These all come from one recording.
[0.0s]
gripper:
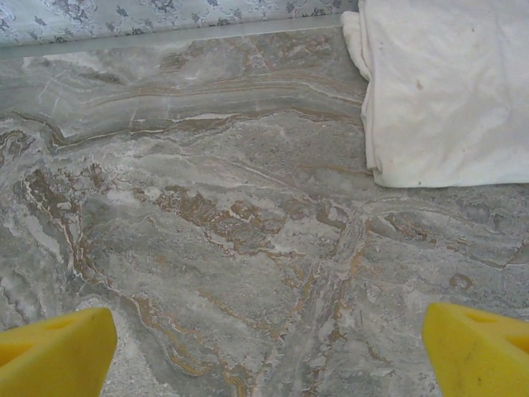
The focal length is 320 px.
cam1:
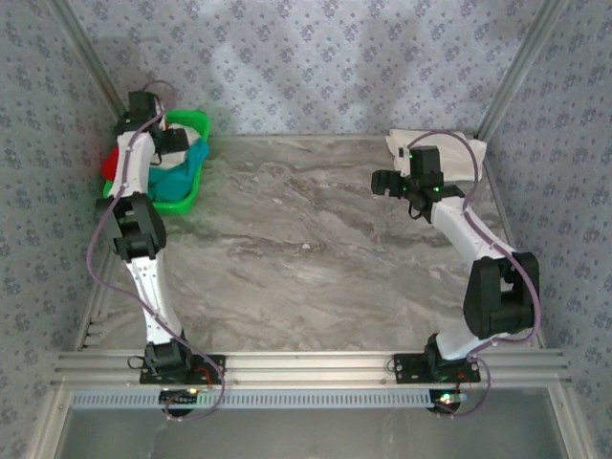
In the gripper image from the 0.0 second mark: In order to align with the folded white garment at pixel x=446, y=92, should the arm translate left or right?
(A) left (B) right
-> B
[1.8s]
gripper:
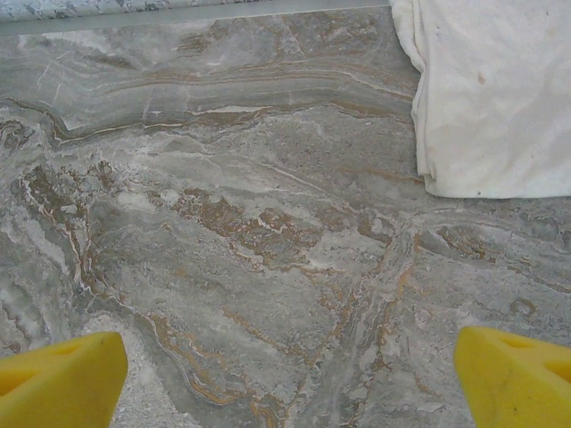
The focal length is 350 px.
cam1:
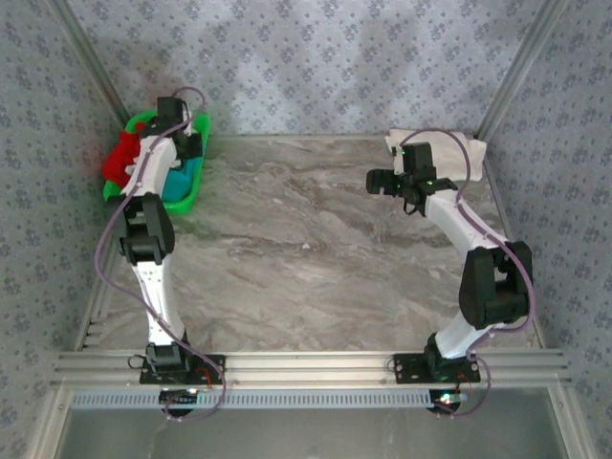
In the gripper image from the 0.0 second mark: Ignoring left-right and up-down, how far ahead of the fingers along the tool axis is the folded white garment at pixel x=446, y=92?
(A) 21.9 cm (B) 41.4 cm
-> A
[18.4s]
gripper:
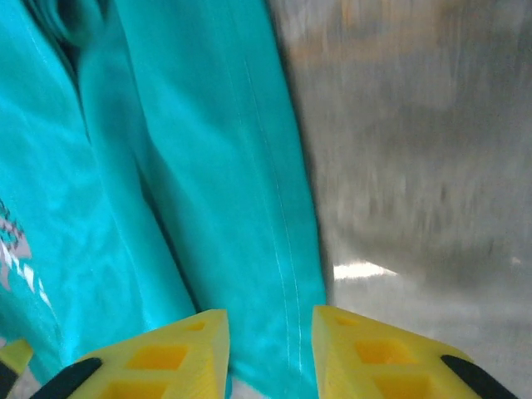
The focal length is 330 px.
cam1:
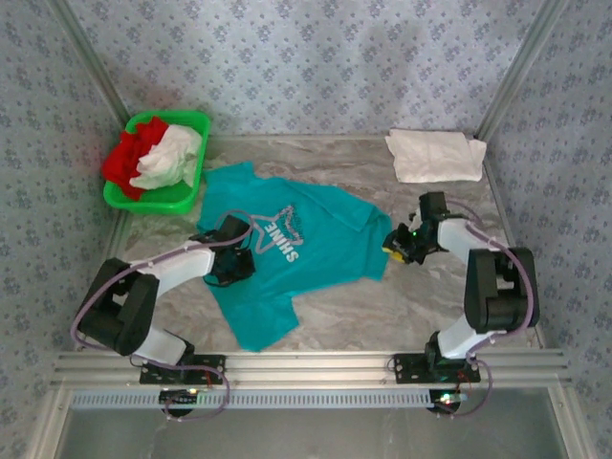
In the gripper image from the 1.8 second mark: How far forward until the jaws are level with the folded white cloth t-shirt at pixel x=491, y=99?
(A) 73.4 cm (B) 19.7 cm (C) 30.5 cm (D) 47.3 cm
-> B
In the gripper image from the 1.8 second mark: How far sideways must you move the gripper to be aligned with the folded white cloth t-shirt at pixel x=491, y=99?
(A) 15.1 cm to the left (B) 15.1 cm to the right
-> B
